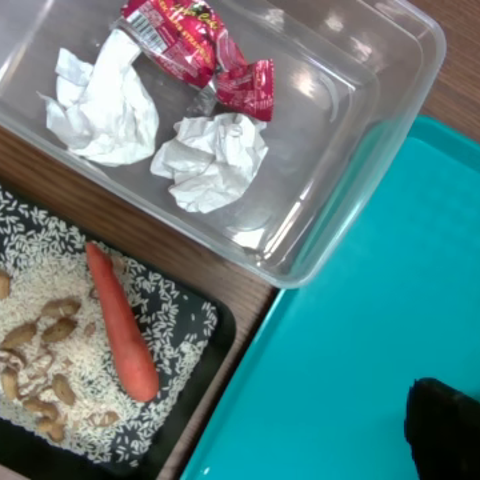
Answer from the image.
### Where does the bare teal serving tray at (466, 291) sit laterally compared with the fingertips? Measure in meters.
0.224 to the right

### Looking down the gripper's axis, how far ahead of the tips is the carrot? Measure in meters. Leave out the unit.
0.186

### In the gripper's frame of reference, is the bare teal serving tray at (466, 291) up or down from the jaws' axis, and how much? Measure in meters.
0.128 down

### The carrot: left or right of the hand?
left

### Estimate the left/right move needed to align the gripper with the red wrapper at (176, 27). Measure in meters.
0.020 to the left

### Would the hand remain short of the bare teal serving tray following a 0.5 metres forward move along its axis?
no

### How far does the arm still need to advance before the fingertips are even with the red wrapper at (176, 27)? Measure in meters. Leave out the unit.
0.283

